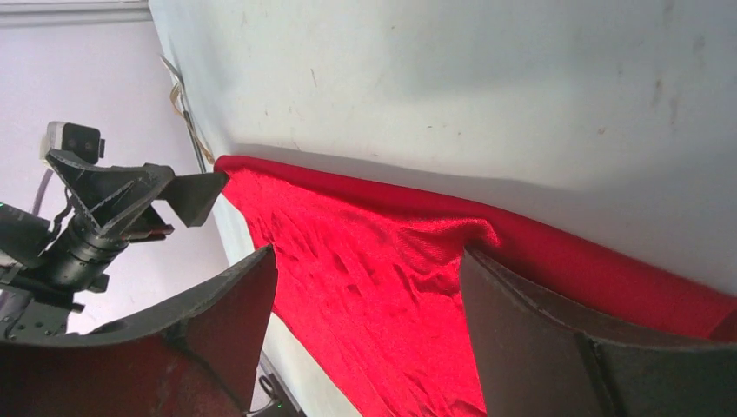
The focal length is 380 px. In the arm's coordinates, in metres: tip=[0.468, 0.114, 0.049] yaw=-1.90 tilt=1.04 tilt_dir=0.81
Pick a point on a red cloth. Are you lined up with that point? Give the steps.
Red cloth: at (369, 238)
Going straight down, the gripper lands at: (421, 230)
Error right in the image ≈ -0.044 m
Error up in the image ≈ -0.031 m
Image right, in the arm's axes = (cos(yaw), sin(yaw)) = (cos(-1.90), sin(-1.90)) = (-0.323, -0.946)
Image up, in the arm's axes = (-sin(yaw), cos(yaw)) = (0.946, -0.323)
Move = error right × image right + error up × image up = -0.044 × (-0.323, -0.946) + (-0.031) × (0.946, -0.323) = (-0.015, 0.052) m
New position = tip + move = (0.468, 0.114) + (-0.015, 0.052) = (0.453, 0.166) m
Length of the move = √((-0.015)² + 0.052²) = 0.054 m
Lined up (within 0.02 m)? 0.054 ≥ 0.02, so no
